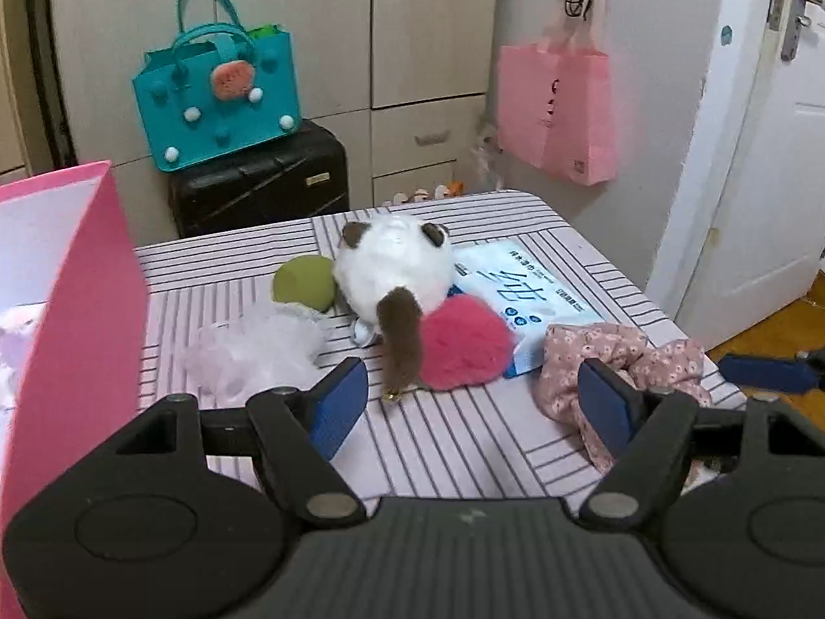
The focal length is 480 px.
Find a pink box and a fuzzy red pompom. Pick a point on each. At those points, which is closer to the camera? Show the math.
Pink box: at (87, 381), depth ≈ 15.6 cm
Fuzzy red pompom: at (466, 344), depth ≈ 24.8 cm
Comparison: 15.6 < 24.8
Answer: pink box
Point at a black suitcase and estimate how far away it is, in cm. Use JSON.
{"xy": [288, 178], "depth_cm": 81.6}
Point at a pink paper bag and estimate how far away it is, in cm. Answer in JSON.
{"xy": [555, 114], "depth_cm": 93.6}
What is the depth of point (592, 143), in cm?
86.8
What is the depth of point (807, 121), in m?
0.83
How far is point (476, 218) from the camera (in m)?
0.43
